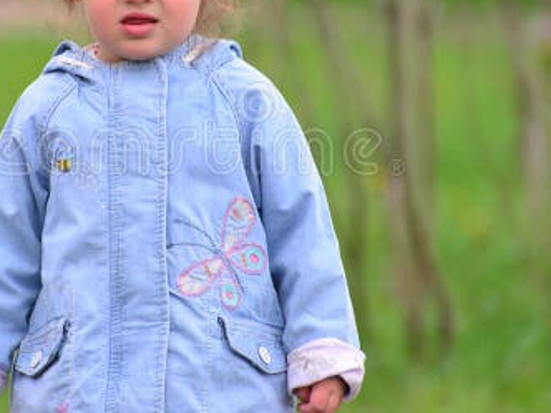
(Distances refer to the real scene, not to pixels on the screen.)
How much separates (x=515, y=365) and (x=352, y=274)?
802mm

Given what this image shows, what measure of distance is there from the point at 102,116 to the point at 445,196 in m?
11.7

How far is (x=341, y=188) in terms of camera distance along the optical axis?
17478 millimetres

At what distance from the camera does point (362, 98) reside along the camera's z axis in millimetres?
10464

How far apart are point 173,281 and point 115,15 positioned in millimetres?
438

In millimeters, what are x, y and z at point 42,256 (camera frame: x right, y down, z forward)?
(-365, 78, 5439)

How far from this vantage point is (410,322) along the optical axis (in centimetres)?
1083

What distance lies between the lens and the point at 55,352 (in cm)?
527

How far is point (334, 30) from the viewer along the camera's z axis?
35.3 ft

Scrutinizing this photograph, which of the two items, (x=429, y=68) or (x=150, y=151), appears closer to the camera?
(x=150, y=151)

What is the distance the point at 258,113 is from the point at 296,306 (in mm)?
326

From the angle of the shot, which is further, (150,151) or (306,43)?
(306,43)

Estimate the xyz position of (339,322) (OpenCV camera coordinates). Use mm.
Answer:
(97, 176, 5281)

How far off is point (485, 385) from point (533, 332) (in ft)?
3.05

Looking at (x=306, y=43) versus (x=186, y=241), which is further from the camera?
(x=306, y=43)

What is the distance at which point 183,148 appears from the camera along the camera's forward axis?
17.5ft

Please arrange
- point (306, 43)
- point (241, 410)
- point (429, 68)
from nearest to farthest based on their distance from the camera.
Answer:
point (241, 410)
point (429, 68)
point (306, 43)

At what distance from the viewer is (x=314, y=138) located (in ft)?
33.2

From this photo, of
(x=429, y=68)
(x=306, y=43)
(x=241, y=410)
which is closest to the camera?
(x=241, y=410)

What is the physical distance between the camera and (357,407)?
10.3 m

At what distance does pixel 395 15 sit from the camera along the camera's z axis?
34.1 ft

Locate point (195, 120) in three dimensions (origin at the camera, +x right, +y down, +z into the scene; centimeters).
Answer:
(-12, -13, 540)

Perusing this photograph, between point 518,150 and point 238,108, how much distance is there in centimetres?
590
